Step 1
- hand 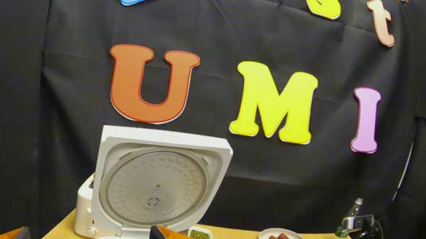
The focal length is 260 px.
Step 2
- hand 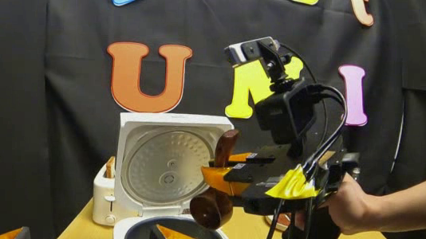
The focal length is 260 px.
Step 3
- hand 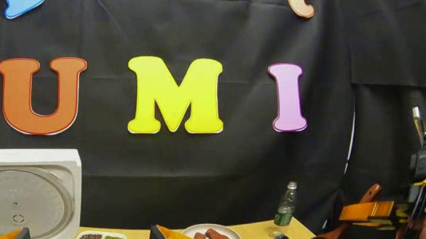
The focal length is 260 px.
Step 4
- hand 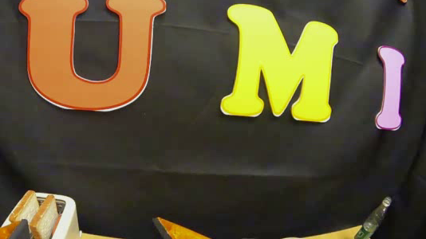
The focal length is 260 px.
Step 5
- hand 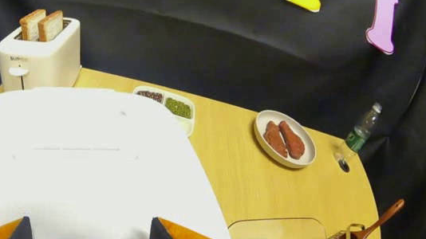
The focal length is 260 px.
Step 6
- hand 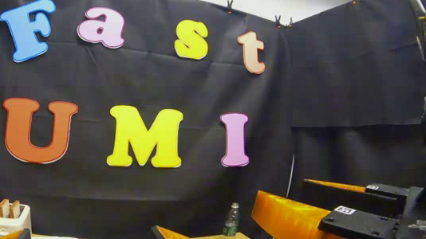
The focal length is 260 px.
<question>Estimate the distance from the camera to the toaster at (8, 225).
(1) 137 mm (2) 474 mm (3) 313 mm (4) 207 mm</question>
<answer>(2) 474 mm</answer>
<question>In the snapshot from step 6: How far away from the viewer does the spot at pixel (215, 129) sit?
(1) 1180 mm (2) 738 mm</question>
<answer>(1) 1180 mm</answer>
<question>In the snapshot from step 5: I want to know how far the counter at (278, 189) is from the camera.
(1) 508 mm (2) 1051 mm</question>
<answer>(1) 508 mm</answer>
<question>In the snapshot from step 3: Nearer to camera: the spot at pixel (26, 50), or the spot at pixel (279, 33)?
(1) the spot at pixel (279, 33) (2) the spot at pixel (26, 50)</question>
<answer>(2) the spot at pixel (26, 50)</answer>
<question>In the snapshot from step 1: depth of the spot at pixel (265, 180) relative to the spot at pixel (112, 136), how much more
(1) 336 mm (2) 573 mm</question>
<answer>(2) 573 mm</answer>
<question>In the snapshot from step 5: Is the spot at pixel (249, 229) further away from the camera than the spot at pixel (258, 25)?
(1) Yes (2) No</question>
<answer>(2) No</answer>
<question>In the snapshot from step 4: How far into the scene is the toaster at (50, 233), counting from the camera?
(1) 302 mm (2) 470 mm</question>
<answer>(1) 302 mm</answer>
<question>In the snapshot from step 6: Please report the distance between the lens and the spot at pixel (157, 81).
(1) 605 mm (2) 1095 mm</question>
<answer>(2) 1095 mm</answer>
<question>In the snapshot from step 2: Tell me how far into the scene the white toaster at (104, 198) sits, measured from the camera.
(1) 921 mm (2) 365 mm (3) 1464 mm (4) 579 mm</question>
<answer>(4) 579 mm</answer>
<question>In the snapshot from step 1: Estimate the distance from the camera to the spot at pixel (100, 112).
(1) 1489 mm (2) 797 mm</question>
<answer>(2) 797 mm</answer>
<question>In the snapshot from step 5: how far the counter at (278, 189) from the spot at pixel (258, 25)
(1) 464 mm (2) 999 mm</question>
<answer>(1) 464 mm</answer>
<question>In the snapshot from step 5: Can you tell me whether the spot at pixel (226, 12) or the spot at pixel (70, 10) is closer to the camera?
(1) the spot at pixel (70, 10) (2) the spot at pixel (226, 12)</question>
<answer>(1) the spot at pixel (70, 10)</answer>
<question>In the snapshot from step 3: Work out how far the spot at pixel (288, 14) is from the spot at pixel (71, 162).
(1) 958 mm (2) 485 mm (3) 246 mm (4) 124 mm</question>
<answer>(1) 958 mm</answer>
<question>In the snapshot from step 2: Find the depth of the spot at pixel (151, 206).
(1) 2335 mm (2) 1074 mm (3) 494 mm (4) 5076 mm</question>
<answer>(3) 494 mm</answer>
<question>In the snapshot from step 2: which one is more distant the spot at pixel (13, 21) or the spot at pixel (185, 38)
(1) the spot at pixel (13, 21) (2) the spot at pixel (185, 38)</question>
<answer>(2) the spot at pixel (185, 38)</answer>
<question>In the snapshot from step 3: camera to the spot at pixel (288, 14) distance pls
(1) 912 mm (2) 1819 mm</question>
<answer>(1) 912 mm</answer>
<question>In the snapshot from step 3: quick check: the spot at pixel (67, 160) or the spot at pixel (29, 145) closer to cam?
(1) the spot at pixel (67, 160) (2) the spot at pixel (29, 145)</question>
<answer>(1) the spot at pixel (67, 160)</answer>
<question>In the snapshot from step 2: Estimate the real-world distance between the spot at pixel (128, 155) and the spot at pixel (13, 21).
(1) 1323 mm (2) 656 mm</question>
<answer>(2) 656 mm</answer>
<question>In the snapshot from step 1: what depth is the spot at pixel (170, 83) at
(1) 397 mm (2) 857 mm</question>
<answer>(2) 857 mm</answer>
